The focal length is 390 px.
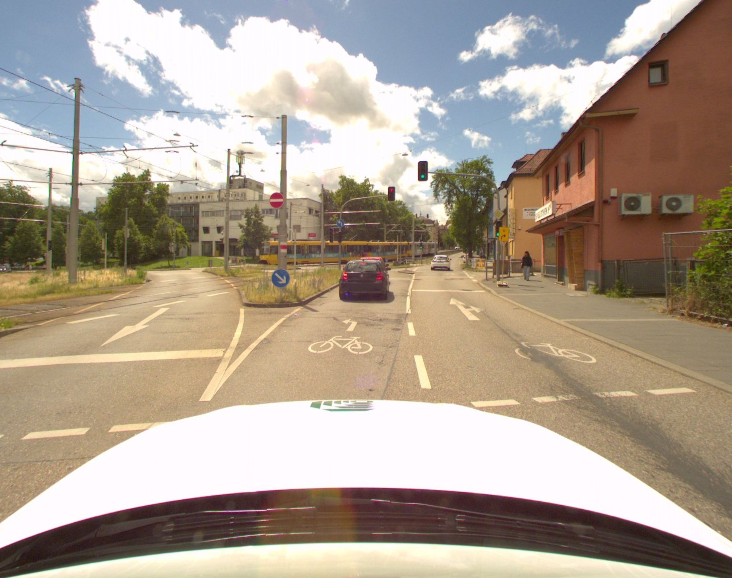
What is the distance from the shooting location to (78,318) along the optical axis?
30.6 ft

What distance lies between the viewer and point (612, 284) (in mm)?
14712

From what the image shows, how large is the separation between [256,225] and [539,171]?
5573cm

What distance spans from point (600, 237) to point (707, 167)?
3.93 metres

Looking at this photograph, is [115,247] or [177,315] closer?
[177,315]

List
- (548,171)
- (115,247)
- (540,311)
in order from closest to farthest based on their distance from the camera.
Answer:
(540,311) → (548,171) → (115,247)

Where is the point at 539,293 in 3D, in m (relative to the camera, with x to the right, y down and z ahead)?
(6.39, 0.12, 15.10)

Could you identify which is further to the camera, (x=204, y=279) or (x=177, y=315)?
(x=204, y=279)

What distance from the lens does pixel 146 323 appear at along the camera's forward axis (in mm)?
8919

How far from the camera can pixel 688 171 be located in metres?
14.0

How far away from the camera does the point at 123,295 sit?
1486 centimetres

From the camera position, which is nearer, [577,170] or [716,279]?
[716,279]

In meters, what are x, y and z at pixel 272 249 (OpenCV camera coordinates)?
(-12.58, -5.21, 49.95)

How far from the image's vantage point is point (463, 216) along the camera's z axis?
45.5 m

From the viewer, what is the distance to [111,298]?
13.7m

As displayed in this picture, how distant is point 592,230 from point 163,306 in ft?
51.0

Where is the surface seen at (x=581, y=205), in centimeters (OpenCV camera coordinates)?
(796, -311, 1484)

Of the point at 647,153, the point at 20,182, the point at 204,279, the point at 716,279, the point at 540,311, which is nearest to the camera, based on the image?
the point at 716,279

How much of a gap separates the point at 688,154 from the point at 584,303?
7075 millimetres

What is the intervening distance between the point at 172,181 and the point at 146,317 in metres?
9.99

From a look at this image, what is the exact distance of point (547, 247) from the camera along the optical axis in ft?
76.7

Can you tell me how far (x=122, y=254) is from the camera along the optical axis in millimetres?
65716

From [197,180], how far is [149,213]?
69898mm
